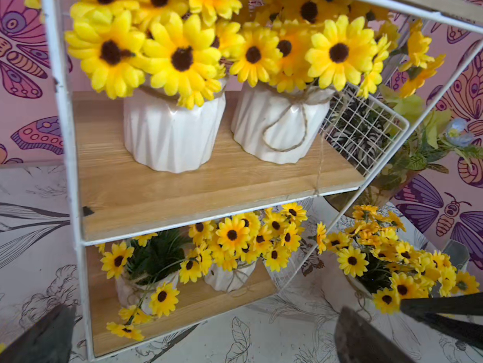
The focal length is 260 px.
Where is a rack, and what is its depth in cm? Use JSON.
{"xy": [111, 202], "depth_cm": 20.5}
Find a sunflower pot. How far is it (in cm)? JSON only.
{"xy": [278, 121], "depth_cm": 25.0}
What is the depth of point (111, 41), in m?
0.12
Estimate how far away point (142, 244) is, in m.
0.32
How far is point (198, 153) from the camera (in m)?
0.24
